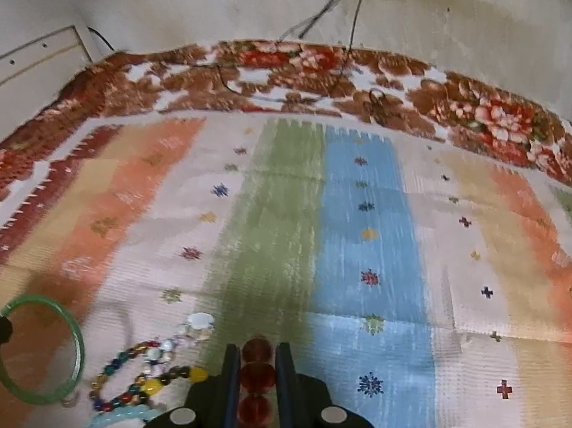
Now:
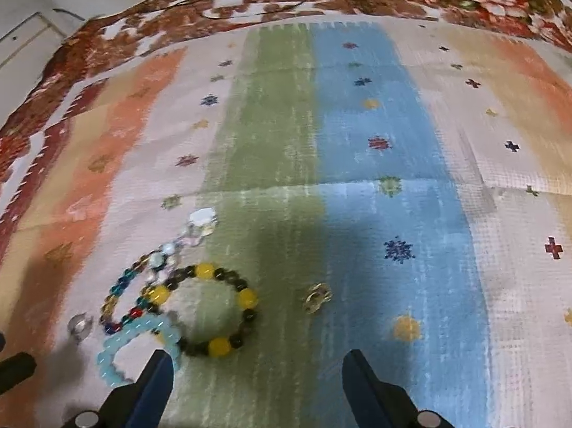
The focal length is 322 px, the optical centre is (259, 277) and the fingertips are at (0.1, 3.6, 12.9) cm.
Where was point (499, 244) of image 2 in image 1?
[457, 386]
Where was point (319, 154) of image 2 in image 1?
[315, 280]
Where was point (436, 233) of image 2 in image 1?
[405, 372]
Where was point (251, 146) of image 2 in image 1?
[253, 256]
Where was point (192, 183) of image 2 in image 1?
[193, 281]
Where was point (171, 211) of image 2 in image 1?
[170, 305]
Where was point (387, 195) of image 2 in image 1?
[369, 333]
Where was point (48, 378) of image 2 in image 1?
out of view
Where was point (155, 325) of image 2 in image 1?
[145, 415]
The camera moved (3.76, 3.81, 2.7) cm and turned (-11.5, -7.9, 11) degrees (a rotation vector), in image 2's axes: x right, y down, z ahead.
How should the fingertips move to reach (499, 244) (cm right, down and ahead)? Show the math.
Same point in image 1: (457, 386)
Lens distortion: too large to triangulate
Depth ≈ 19.3 cm
Right of the camera ≈ 18.2 cm
Down from the camera ≈ -2.6 cm
Offset = (right, down, depth) - fingertips = (18.2, -2.6, 19.3) - (0.1, 3.6, 12.9) = (18.1, -6.2, 6.4) cm
Is that point where the fingertips would close? no
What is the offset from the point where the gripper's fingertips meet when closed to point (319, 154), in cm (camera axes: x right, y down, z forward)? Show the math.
Same point in image 1: (315, 280)
Lens distortion: too large to triangulate
Depth ≈ 27.4 cm
Right of the camera ≈ 5.4 cm
Down from the camera ≈ -11.2 cm
Offset = (right, down, depth) - fingertips = (5.4, -11.2, 27.4) - (0.1, 3.6, 12.9) = (5.3, -14.8, 14.5) cm
Is that point where the fingertips would close? no
